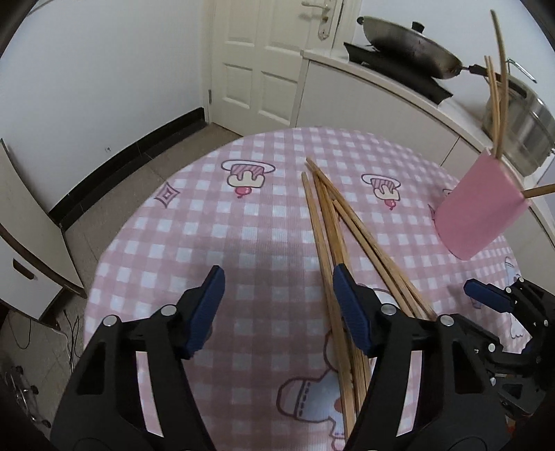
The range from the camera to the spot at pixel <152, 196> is 17.5 cm.
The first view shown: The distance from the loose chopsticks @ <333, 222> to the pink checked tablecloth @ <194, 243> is 11.4 cm.
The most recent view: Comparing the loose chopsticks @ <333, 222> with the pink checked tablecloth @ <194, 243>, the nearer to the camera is the pink checked tablecloth.
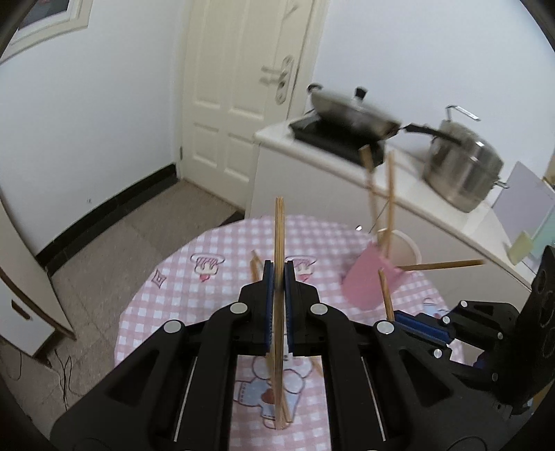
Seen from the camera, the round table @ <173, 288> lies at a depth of 26.7 cm.
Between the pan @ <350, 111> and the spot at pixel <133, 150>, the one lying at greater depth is the spot at pixel <133, 150>.
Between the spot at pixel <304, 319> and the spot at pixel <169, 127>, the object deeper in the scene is the spot at pixel <169, 127>.
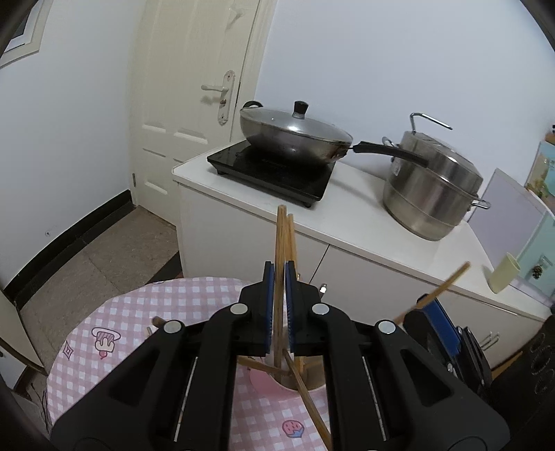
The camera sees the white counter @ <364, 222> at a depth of 47.3 cm.
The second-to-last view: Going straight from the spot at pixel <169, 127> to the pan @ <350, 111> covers 138.3 cm.
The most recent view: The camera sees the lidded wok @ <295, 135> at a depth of 43.7 cm.
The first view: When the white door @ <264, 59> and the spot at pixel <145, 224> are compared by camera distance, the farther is the white door @ <264, 59>.
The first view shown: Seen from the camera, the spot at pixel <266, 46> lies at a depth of 87.0 cm.
